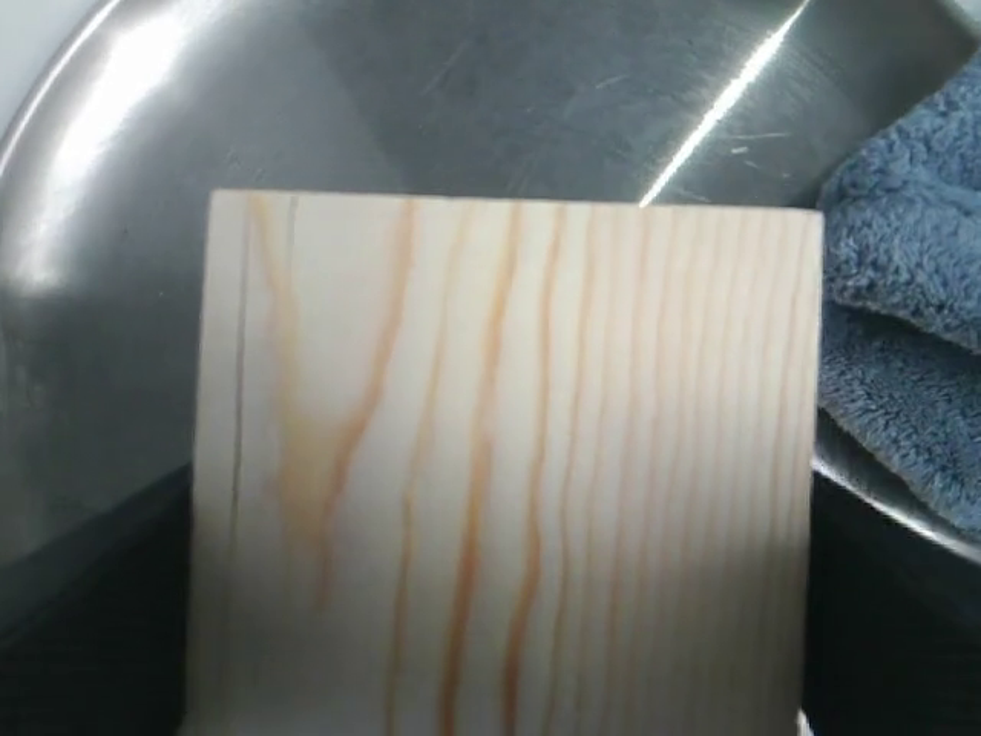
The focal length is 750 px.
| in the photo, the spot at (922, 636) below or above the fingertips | Below. |
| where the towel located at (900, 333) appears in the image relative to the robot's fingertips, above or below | Above. |
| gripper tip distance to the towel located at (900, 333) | 10cm. |
